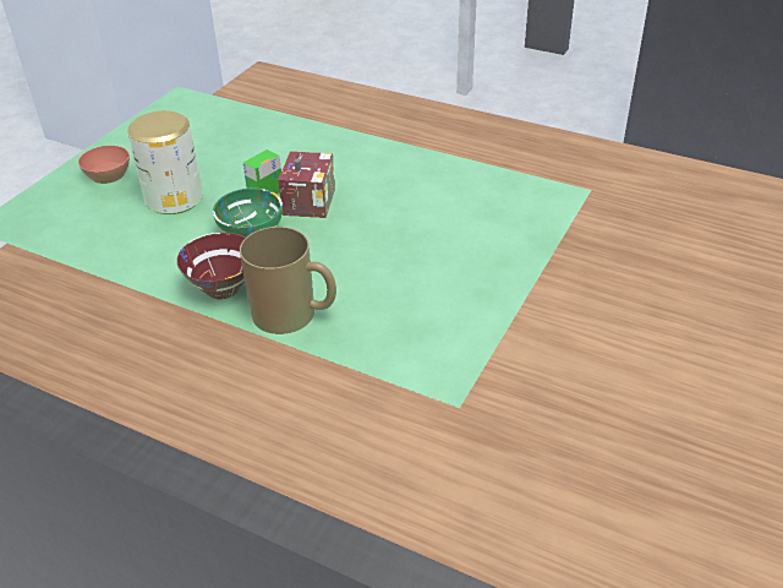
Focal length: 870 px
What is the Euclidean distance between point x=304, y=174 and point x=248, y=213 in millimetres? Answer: 86
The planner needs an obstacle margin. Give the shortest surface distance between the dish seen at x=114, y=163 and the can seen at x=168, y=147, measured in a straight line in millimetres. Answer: 49
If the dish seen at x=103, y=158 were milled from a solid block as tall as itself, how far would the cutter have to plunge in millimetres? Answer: 21
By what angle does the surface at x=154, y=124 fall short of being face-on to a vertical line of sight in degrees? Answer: 0
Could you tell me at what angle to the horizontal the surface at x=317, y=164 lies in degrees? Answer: 0
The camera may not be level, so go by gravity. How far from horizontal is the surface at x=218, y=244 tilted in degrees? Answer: 65
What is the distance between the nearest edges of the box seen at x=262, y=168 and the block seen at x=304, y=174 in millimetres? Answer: 11
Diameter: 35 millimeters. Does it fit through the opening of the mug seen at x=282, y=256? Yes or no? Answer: yes
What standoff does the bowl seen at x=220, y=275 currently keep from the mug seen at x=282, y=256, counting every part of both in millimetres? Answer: 5
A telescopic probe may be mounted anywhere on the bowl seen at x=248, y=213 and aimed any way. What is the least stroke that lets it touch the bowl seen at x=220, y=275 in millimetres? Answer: 28
